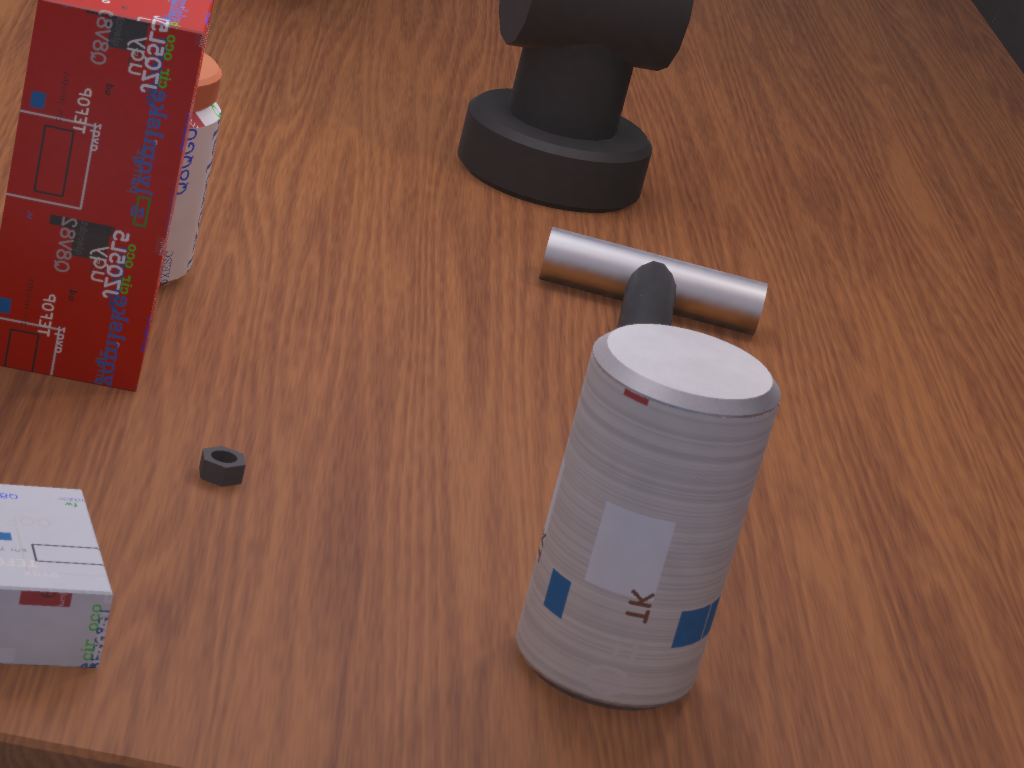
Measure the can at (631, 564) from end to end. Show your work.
Real span ≈ 13.4 cm
Edges: (592, 704), (698, 332)
Span in pixels = √((698 − 592)² + (704 − 332)²) = 387 px
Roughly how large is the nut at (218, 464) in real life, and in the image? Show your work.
Real span ≈ 1.7 cm
Edges: (200, 461), (243, 470)
Span in pixels = √((243 − 200)² + (470 − 461)²) = 44 px
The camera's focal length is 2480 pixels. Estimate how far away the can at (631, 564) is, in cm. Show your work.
Distance = focal length × real span ÷ span in pixels = 2480 × 13.4 ÷ 387 = 85.9 cm
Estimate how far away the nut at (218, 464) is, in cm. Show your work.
Distance = focal length × real span ÷ span in pixels = 2480 × 1.7 ÷ 44 = 95.8 cm
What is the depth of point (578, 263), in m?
1.22
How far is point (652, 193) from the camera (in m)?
1.40
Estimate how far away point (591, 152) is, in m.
1.33
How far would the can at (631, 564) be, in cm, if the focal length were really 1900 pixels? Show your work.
Distance = focal length × real span ÷ span in pixels = 1900 × 13.4 ÷ 387 = 65.8 cm
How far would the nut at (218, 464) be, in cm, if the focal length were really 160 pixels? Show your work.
Distance = focal length × real span ÷ span in pixels = 160 × 1.7 ÷ 44 = 6.2 cm
